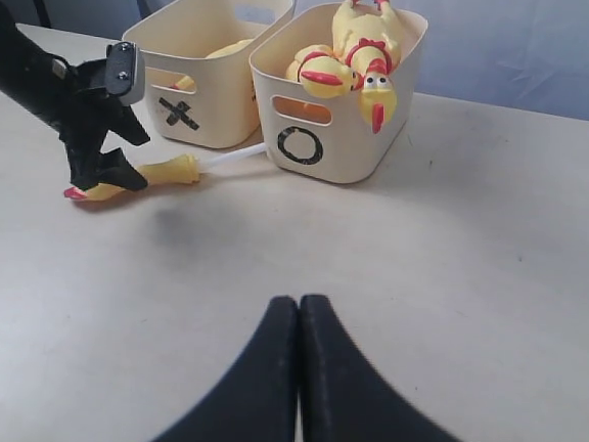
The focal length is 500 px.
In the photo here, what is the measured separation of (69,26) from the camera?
143.2cm

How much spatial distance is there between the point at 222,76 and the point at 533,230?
41.5 centimetres

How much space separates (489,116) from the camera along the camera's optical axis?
0.76 m

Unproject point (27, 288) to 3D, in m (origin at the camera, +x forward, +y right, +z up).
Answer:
(0.552, -0.287, -0.071)

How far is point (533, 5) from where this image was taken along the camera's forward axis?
0.77m

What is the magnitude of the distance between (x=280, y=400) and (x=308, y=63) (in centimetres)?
41.6

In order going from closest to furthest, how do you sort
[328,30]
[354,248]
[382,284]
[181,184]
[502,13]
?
[382,284] < [354,248] < [181,184] < [328,30] < [502,13]

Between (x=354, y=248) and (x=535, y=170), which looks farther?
(x=535, y=170)

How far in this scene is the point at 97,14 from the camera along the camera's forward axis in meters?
1.36

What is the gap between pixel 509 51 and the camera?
0.83 metres

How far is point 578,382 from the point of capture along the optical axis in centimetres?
44.5

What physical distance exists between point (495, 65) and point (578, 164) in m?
0.28

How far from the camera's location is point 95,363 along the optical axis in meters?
0.48

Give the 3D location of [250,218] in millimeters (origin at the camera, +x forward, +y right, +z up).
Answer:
(614, -54, 3)

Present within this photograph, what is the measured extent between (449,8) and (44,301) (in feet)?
2.44

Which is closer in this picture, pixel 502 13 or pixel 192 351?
pixel 192 351

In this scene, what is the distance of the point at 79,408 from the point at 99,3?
1.20m

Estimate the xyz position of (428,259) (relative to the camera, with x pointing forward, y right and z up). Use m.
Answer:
(0.553, 0.147, -0.042)

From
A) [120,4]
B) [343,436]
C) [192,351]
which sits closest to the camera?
[343,436]

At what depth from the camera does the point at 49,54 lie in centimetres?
45.8

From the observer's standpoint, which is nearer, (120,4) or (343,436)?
(343,436)

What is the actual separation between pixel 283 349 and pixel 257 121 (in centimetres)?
66.6

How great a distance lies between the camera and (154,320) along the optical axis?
0.51 meters
